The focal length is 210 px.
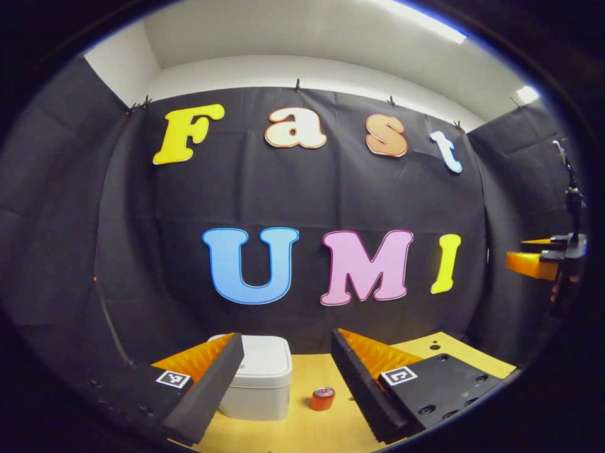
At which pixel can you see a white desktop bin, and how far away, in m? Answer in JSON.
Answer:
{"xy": [256, 384], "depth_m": 0.286}

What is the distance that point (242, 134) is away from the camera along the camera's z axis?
2.272 ft

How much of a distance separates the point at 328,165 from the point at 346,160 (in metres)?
0.080

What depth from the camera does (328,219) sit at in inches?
27.98

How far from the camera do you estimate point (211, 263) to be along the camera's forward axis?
2.181 ft

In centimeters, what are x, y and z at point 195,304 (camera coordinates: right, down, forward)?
(-42.4, 35.3, 66.6)

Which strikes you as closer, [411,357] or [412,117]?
[411,357]

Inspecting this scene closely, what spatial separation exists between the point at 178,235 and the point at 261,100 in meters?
0.735

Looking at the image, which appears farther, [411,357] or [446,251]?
[446,251]

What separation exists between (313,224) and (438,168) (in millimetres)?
693

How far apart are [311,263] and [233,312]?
372 millimetres

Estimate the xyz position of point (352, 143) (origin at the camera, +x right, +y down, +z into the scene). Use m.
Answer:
(0.205, -0.379, 0.729)

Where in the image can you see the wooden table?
[317,427]

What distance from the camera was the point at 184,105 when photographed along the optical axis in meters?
0.660

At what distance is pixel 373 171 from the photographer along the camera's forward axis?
731 millimetres

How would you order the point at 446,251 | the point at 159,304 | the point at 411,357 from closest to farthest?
the point at 411,357, the point at 159,304, the point at 446,251

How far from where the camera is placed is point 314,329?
712 mm

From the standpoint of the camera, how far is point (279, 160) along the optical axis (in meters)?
0.706

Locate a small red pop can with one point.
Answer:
(322, 397)

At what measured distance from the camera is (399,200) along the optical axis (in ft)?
2.407
